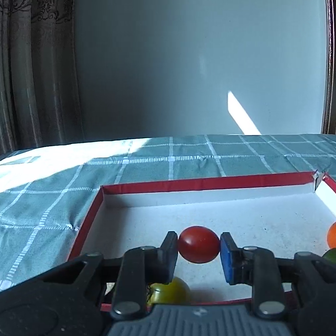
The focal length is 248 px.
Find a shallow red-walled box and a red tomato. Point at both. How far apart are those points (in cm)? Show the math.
Shallow red-walled box: pixel (200, 184), depth ≈ 32.5 cm
Red tomato: pixel (199, 244), depth ≈ 13.5 cm
Offset in the image plane ≈ 2.8 cm
Depth offset = 32.5 - 13.5 = 19.0 cm
Total distance = sqrt(offset in the image plane^2 + depth offset^2) = sqrt(2.8^2 + 19.0^2) = 19.2 cm
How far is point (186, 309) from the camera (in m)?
0.060
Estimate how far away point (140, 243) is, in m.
0.253
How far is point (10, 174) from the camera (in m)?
0.413
